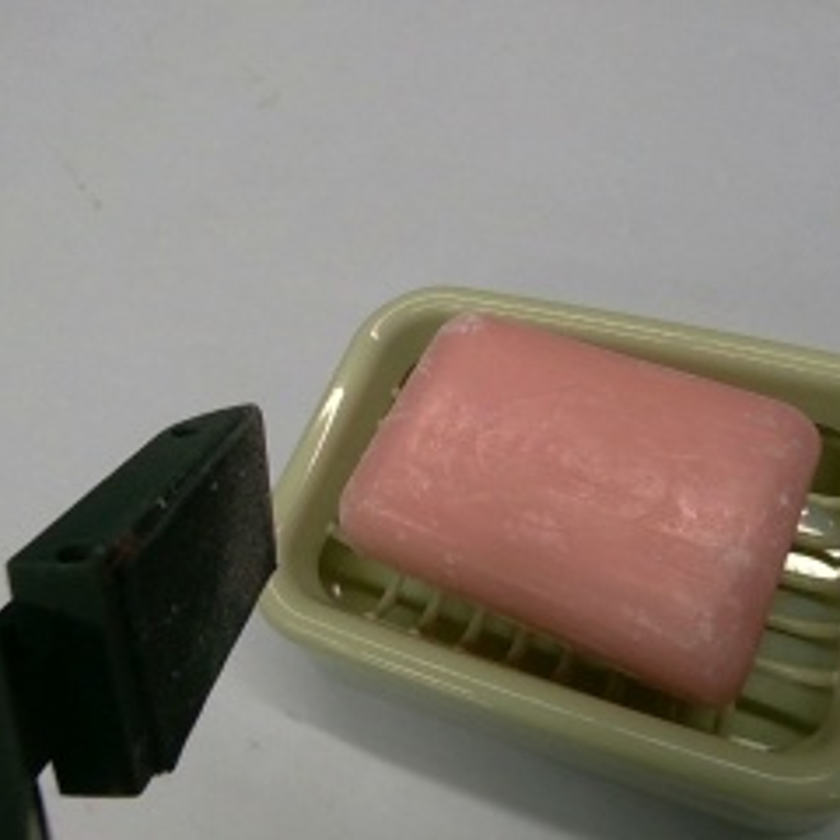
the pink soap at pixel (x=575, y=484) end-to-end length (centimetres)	7
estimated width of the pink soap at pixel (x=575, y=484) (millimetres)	51
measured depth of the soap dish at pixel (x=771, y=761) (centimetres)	12
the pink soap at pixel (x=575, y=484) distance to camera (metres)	0.13
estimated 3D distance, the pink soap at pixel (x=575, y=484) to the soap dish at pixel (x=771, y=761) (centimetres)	5
